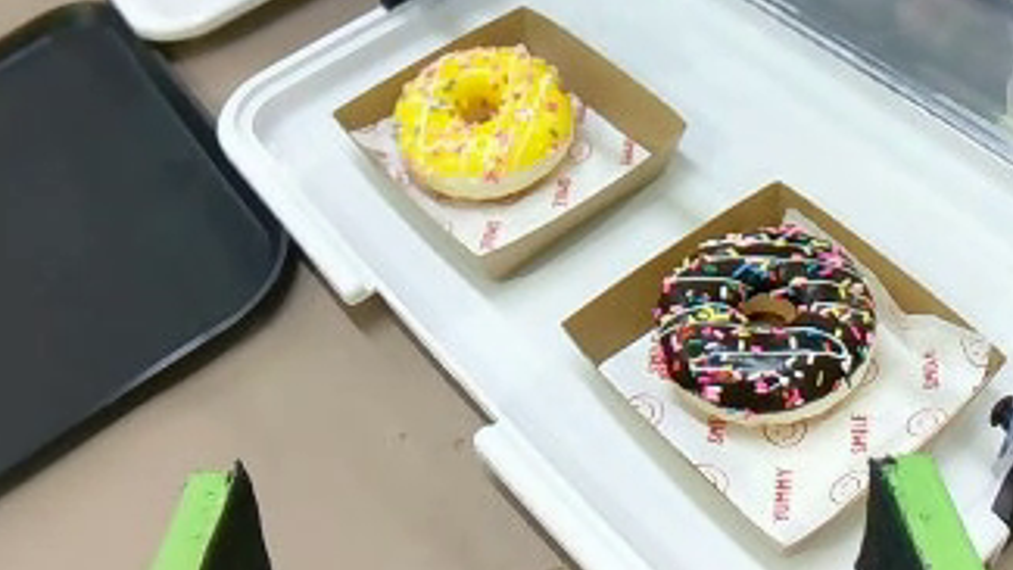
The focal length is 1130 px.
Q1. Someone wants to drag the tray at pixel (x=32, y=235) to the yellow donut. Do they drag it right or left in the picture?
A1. right

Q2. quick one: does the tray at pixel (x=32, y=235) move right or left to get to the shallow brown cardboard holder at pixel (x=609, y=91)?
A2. right

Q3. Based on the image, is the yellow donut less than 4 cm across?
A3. No.

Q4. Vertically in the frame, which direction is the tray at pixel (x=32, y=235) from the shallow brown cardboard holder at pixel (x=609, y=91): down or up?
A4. down

